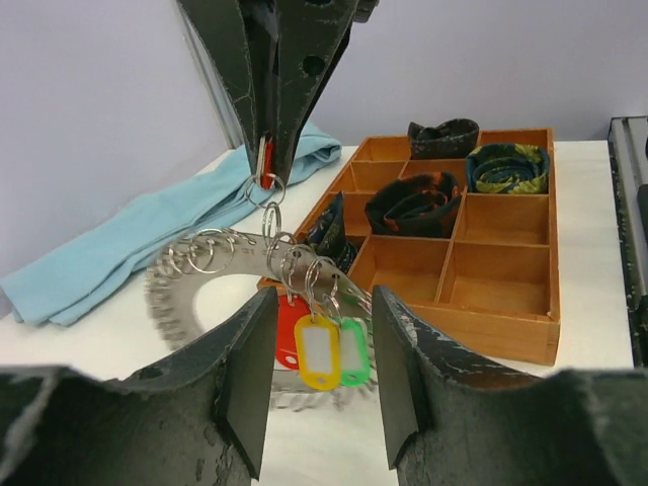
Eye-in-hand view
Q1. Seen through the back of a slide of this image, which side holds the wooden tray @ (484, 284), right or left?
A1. Left.

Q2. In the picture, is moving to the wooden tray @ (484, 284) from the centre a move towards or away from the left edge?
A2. Away from.

